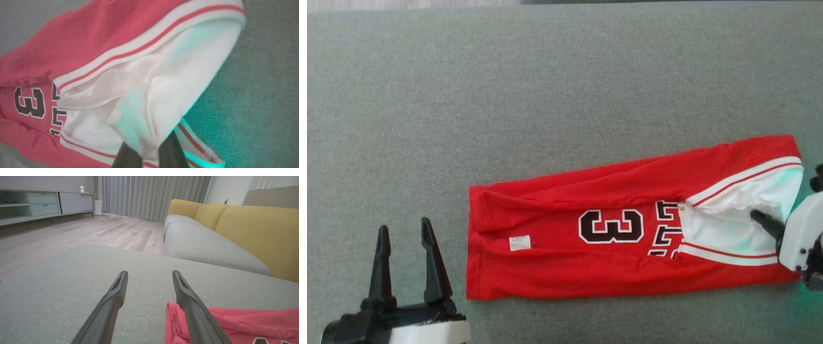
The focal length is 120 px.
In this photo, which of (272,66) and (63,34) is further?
(63,34)

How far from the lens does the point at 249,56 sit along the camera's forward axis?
0.268 feet

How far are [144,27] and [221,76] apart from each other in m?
0.07

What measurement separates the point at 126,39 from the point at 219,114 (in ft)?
0.32

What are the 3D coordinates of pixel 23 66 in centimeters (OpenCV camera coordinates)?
(-15.7, -3.3, 13.5)

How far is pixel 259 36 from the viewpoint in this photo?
7.9 cm

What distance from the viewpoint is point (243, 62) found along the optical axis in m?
0.08

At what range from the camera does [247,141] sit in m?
0.09

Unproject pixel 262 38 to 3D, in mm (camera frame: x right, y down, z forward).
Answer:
(82, -39, 79)

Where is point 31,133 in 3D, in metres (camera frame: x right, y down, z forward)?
(-0.158, 0.053, 0.147)

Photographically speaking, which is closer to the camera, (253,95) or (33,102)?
(253,95)

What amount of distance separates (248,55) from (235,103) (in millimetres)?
37

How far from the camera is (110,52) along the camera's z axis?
101 mm

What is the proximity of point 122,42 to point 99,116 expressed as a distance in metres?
0.07

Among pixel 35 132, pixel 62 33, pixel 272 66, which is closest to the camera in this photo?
pixel 272 66

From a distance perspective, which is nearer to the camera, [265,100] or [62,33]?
[265,100]

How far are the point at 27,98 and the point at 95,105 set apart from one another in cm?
13.3

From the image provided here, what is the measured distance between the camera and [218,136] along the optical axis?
9.0 cm

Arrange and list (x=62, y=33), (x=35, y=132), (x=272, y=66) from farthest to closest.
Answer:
(x=35, y=132) → (x=62, y=33) → (x=272, y=66)

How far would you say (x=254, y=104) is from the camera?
0.08 metres

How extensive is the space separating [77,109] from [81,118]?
0.01 m

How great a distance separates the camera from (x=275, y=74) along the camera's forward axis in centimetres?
7.7

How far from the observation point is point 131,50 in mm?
95
